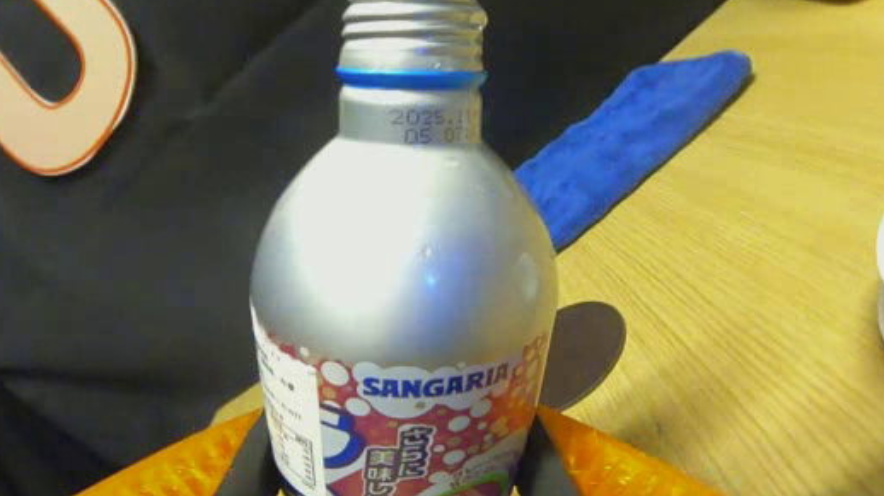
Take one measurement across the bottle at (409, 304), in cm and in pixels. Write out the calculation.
Real span ≈ 5.7 cm
Endpoints: (251, 304), (555, 304)
Span in the image = 555 - 251 = 304 px
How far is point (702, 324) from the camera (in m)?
0.223
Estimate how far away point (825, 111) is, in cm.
26.0
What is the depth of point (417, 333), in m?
0.086
